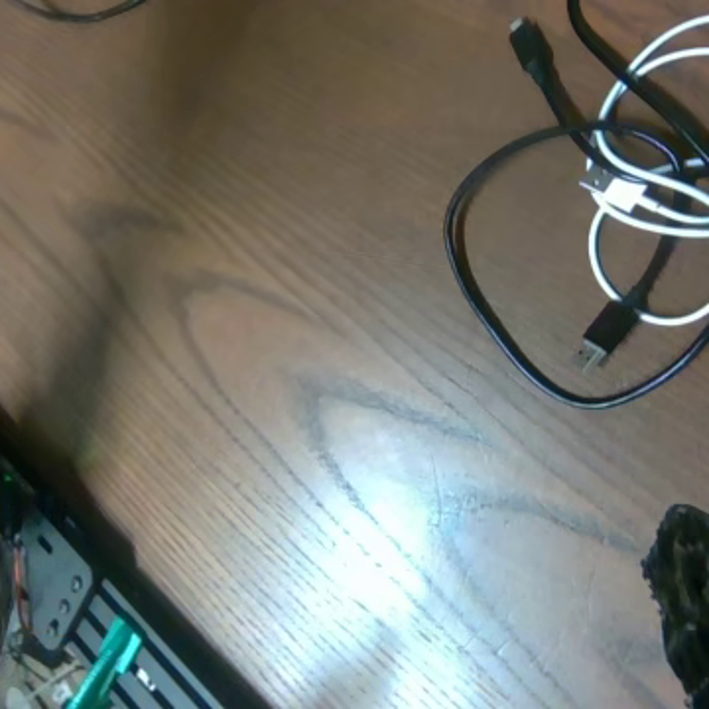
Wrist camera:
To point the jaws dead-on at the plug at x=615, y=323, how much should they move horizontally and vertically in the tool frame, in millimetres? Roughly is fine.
133 right and 35 down
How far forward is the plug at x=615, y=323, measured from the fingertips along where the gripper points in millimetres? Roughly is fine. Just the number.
191
